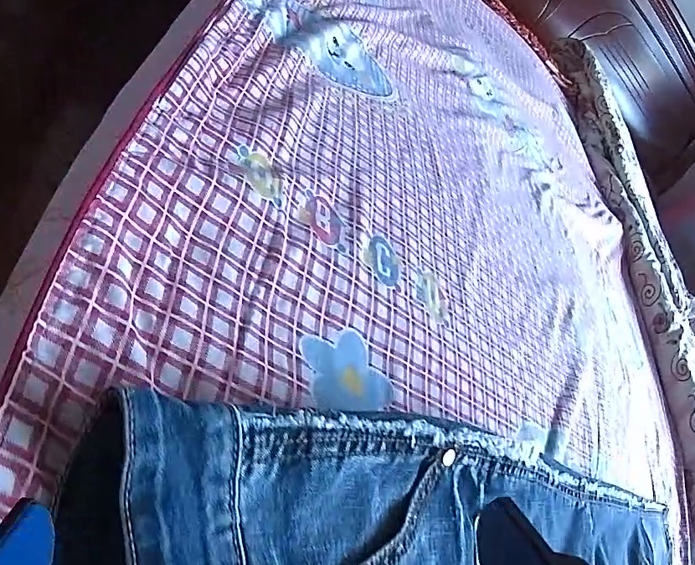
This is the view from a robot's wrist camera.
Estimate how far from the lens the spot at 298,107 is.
From the viewpoint of this photo, the spot at 298,107 is 331 mm away.
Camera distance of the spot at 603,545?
Relative to the camera, the spot at 603,545 sits at a depth of 385 mm.
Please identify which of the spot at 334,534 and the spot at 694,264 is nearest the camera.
In this photo, of the spot at 334,534 and the spot at 694,264, the one closer to the camera is the spot at 334,534.
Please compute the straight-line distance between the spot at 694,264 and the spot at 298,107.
Going straight from the spot at 694,264 to the spot at 298,107 covers 1926 mm.
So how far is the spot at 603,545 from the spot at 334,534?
The straight-line distance between the spot at 603,545 and the spot at 334,534 is 351 mm.
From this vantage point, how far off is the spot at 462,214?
The spot at 462,214 appears at a camera distance of 446 mm.
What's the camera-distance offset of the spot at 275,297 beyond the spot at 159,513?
The range offset of the spot at 275,297 beyond the spot at 159,513 is 110 mm.
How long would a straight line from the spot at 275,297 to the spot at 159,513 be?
distance from the spot at 275,297 to the spot at 159,513 is roughly 125 mm
